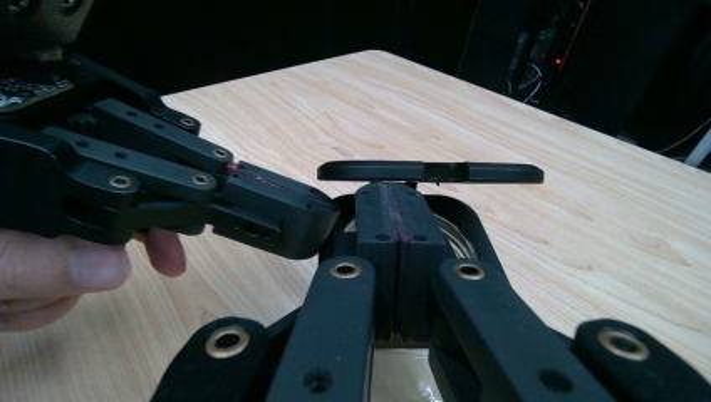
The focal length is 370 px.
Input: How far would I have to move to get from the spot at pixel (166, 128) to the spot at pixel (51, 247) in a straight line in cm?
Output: ~5.3 centimetres
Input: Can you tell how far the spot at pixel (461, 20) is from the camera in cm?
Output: ~130.8 centimetres
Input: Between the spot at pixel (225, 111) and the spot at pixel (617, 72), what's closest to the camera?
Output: The spot at pixel (225, 111)
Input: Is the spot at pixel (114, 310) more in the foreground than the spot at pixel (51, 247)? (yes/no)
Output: No
